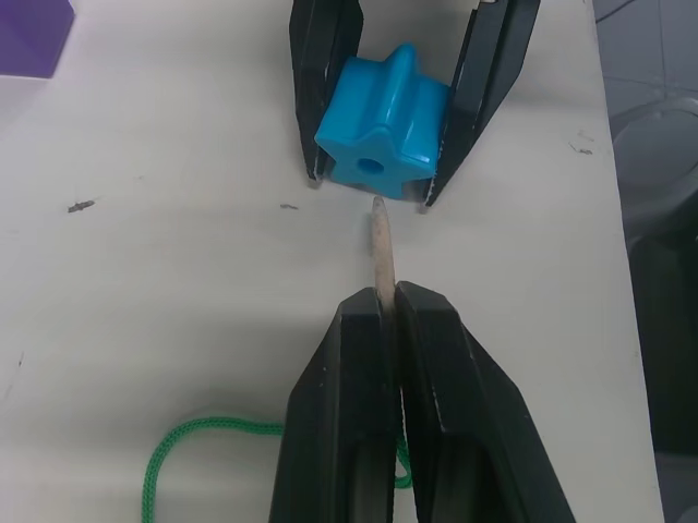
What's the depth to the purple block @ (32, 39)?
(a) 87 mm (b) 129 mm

b

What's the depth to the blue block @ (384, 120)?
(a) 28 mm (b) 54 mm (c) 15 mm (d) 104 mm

d

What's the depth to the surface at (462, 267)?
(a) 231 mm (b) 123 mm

b

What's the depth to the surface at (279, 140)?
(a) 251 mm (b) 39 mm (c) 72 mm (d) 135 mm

d

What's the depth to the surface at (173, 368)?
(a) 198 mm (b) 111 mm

b

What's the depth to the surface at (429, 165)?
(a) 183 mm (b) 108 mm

b

